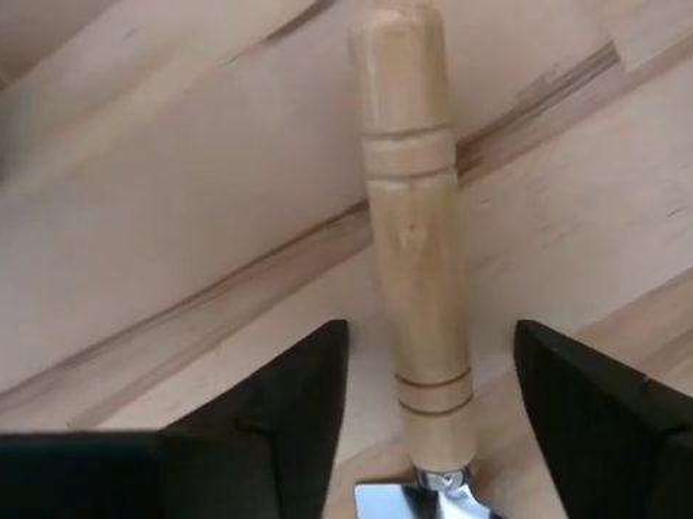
<question>How far off is the trowel at [415, 274] from whoever took this picture in cm?</question>
<answer>About 8.6 centimeters</answer>
<question>How far off is point [537, 415] from whoever took this picture in cm?</question>
<answer>About 8.9 centimeters</answer>
<question>How far off is point [240, 188] from whoever took this picture in cm?</question>
<answer>About 10.3 centimeters</answer>
<question>How far off is point [449, 358] from whoever took this picture in cm?</question>
<answer>About 9.2 centimeters</answer>
